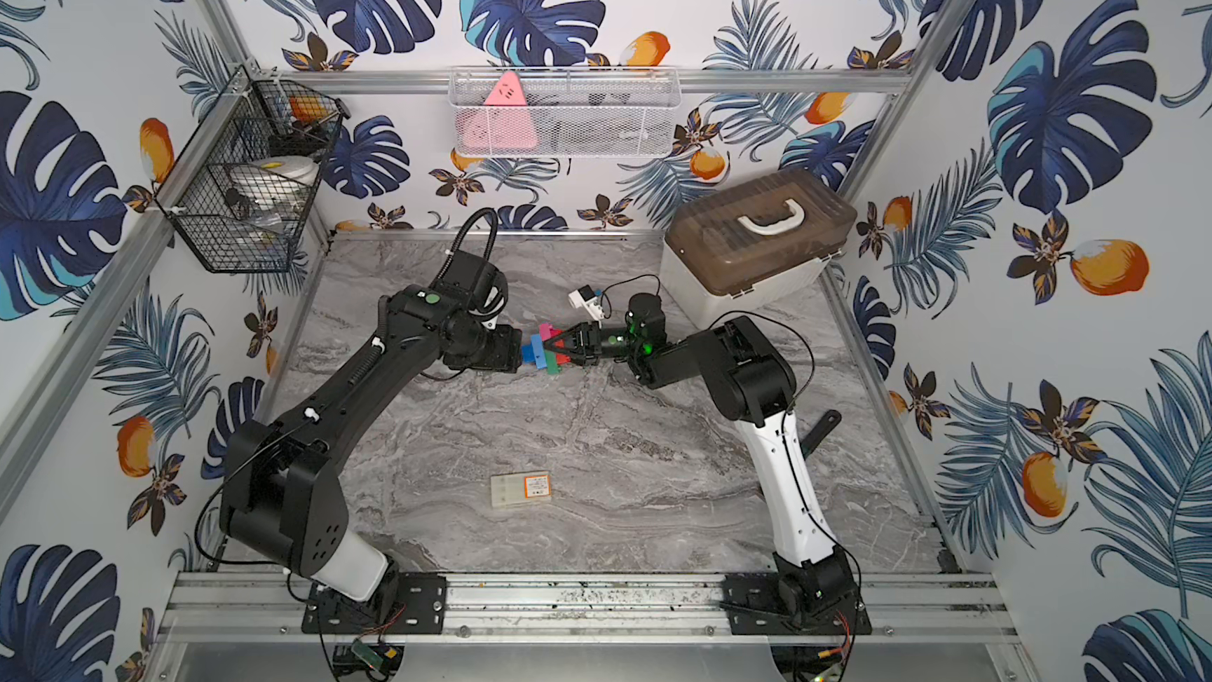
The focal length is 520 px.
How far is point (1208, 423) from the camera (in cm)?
52.4
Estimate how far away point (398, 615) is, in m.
0.746
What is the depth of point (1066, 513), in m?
0.668
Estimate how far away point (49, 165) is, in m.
0.577
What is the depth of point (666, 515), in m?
0.846
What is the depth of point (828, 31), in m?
0.902
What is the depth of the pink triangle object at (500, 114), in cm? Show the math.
Real span ~ 11.5 cm
Opposite edges: (500, 80), (500, 148)
Apparent span = 148 - 80 = 68 px
Distance = focal length * real span / apparent span = 520 * 11.5 / 68 = 87.9 cm
